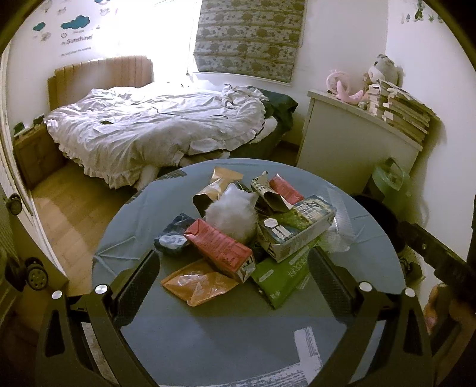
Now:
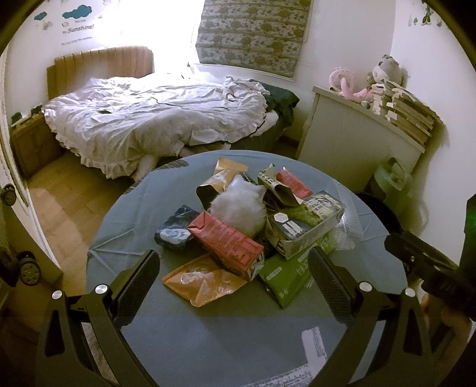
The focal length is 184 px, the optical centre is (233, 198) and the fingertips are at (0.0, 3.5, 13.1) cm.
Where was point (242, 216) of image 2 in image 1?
[233, 222]
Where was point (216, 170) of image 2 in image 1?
[212, 179]
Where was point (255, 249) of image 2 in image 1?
[244, 252]
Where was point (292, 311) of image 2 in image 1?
[285, 312]
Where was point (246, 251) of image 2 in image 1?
[235, 255]
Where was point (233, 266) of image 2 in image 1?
[224, 269]
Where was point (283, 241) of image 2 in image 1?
[273, 245]
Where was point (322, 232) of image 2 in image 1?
[312, 236]
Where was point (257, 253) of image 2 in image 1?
[246, 256]
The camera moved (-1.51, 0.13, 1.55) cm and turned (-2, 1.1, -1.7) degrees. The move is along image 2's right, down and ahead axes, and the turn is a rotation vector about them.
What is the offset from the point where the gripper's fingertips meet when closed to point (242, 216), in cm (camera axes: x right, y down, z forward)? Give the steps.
Match in image 1: (233, 222)
Lens distortion: too large to triangulate
Estimated depth: about 21.0 cm
Right of the camera = (x - centre x) * depth / focal length = (242 - 233) * 21.0 / 184 = 1.0 cm
Down from the camera = (y - centre y) * depth / focal length = (216 - 198) * 21.0 / 184 = 2.1 cm
From the fingertips = (right, down, depth) - fingertips = (1.0, 2.1, 21.0) - (0.0, 3.5, 13.1) = (1.0, -1.4, 7.9) cm
Between the fingers? no
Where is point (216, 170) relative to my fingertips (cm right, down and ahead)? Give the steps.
Match in image 1: (212, 179)
Lens distortion: small
Without the rotation = (212, 179) rotated by (2, -1.1, 1.7) degrees = (209, 172)
Disparity in x = 209 - 216 = -7 px, too small to triangulate
Estimated depth: about 34.4 cm
Right of the camera: about -3.4 cm
Down from the camera: about -5.4 cm
From the fingertips = (right, down, depth) - fingertips = (-3.4, -5.4, 34.4) - (0.0, 3.5, 13.1) = (-3.4, -8.9, 21.3) cm
Between the fingers? no
